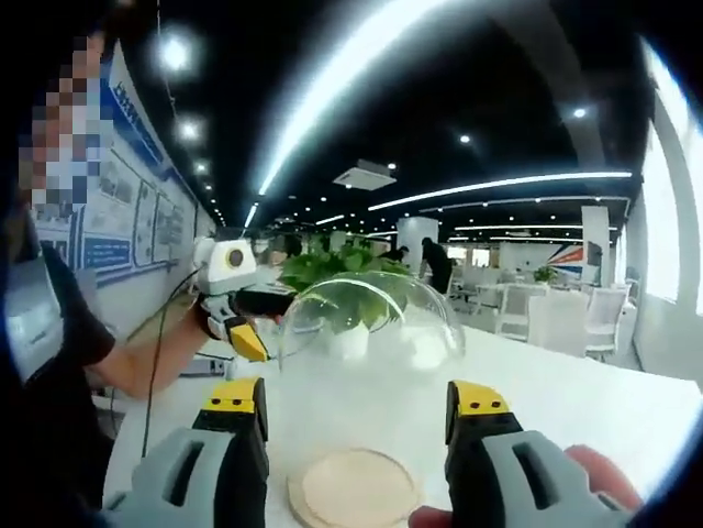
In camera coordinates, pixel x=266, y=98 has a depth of 2.0 metres.
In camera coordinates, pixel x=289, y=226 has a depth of 5.6 metres.
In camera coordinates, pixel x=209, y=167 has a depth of 3.4 metres.
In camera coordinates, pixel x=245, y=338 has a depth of 0.2 metres.
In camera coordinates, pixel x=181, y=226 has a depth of 3.7 metres.
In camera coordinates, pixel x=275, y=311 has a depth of 0.3 metres.
